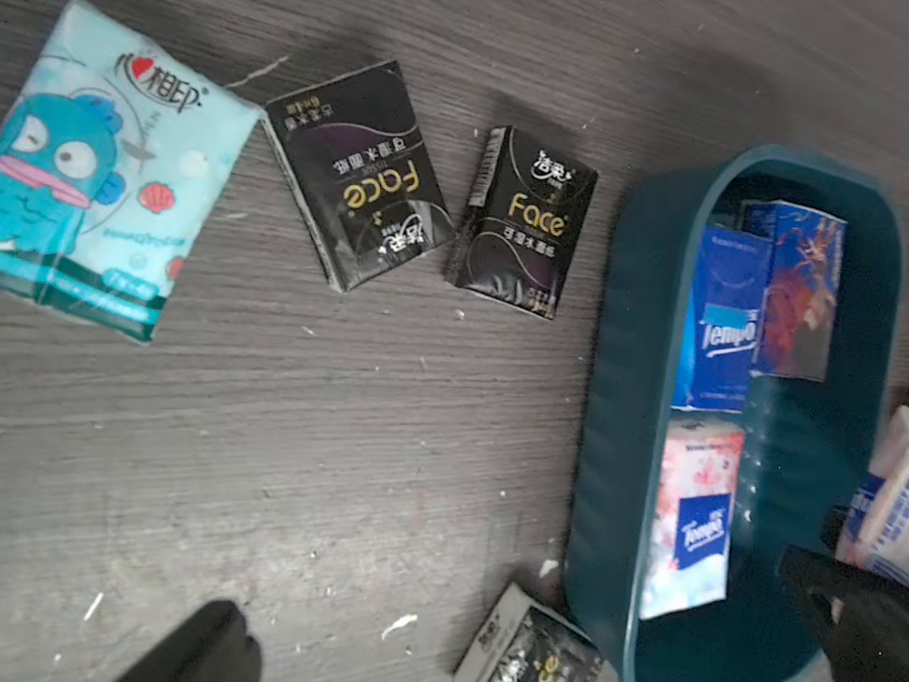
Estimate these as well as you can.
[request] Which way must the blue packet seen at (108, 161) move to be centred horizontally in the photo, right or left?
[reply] Right
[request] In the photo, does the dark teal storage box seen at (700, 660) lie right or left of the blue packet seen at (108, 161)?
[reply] Right
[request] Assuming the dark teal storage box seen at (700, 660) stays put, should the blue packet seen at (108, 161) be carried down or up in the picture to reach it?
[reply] Down
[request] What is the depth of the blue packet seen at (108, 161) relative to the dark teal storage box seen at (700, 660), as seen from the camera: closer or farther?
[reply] Closer
